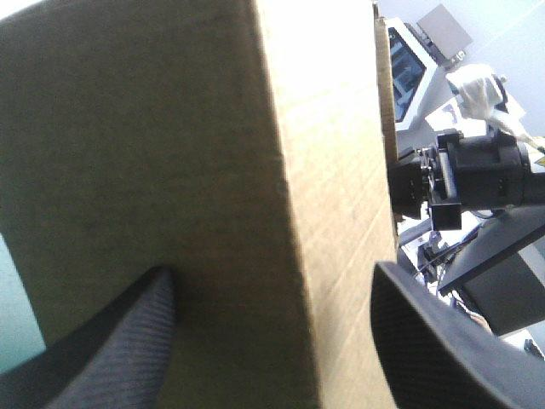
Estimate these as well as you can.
In this image, pixel 158,36 is behind pixel 25,365 by roughly 0.027 m.
Compared with pixel 157,373, pixel 59,267 is farther from the lens by 0.031 m.
Seen from the camera, pixel 172,19 lies at a depth of 0.096 m.
The depth of pixel 260,371 is 0.117 m.
The distance from the camera to pixel 318,170 is 0.121 m.
